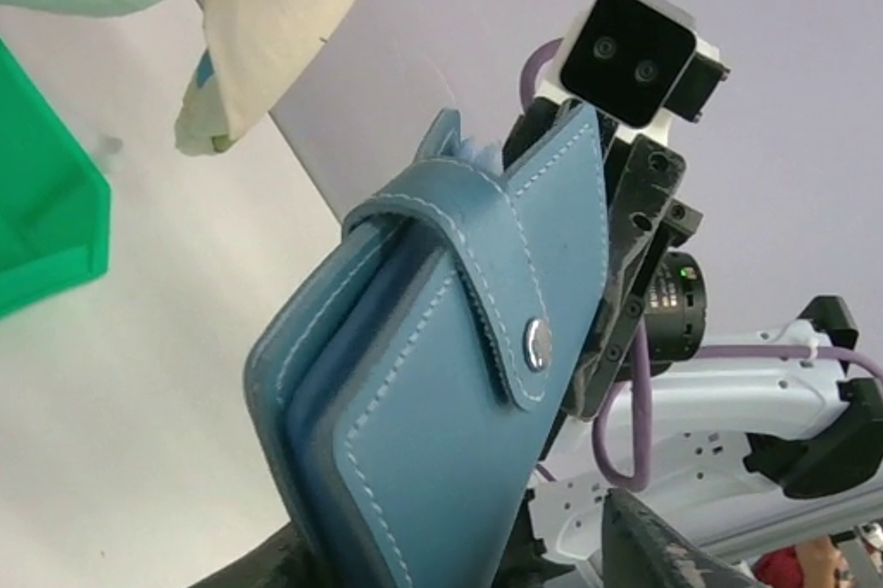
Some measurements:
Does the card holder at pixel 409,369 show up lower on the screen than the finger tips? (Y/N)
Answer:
N
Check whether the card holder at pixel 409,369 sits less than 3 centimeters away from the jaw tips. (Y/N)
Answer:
N
